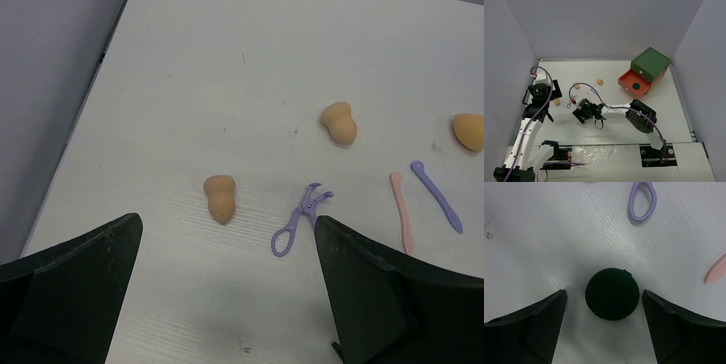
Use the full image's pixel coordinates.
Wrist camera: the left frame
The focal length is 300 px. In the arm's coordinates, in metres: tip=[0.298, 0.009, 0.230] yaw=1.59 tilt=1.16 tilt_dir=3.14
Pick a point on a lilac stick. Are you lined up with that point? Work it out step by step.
Lilac stick: at (436, 196)
Spot straight below the gripper: (226, 250)
Gap right in the picture ≈ 0.269 m
Gap up in the picture ≈ 0.069 m
Picture right, in the arm's axes = (cos(yaw), sin(yaw)) = (cos(1.59), sin(1.59)) = (-0.019, 1.000)
Picture up, in the arm's axes = (-sin(yaw), cos(yaw)) = (-1.000, -0.019)
Move = gap right · picture right + gap up · picture up = 0.269 · (-0.019, 1.000) + 0.069 · (-1.000, -0.019) = (-0.074, 0.268) m
Target = tip + move = (0.298, 0.009) + (-0.074, 0.268) = (0.224, 0.277) m
Length of the move = √((-0.074)² + 0.268²) = 0.278 m
Lined up (within 0.02 m)? 0.278 ≥ 0.02, so no
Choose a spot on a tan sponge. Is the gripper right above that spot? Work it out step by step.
Tan sponge: at (220, 198)
Spot straight below the gripper: (226, 250)
Gap right in the picture ≈ -0.008 m
Gap up in the picture ≈ 0.056 m
Picture right, in the arm's axes = (cos(yaw), sin(yaw)) = (cos(1.59), sin(1.59)) = (-0.019, 1.000)
Picture up, in the arm's axes = (-sin(yaw), cos(yaw)) = (-1.000, -0.019)
Move = gap right · picture right + gap up · picture up = -0.008 · (-0.019, 1.000) + 0.056 · (-1.000, -0.019) = (-0.056, -0.009) m
Target = tip + move = (0.298, 0.009) + (-0.056, -0.009) = (0.242, 0.000) m
Length of the move = √((-0.056)² + (-0.009)²) = 0.057 m
Lined up (within 0.02 m)? 0.057 ≥ 0.02, so no
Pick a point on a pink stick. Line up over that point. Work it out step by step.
Pink stick: at (401, 213)
Spot straight below the gripper: (226, 250)
Gap right in the picture ≈ 0.219 m
Gap up in the picture ≈ 0.047 m
Picture right, in the arm's axes = (cos(yaw), sin(yaw)) = (cos(1.59), sin(1.59)) = (-0.019, 1.000)
Picture up, in the arm's axes = (-sin(yaw), cos(yaw)) = (-1.000, -0.019)
Move = gap right · picture right + gap up · picture up = 0.219 · (-0.019, 1.000) + 0.047 · (-1.000, -0.019) = (-0.051, 0.218) m
Target = tip + move = (0.298, 0.009) + (-0.051, 0.218) = (0.247, 0.227) m
Length of the move = √((-0.051)² + 0.218²) = 0.224 m
Lined up before the move (within 0.02 m)? 0.224 ≥ 0.02, so no
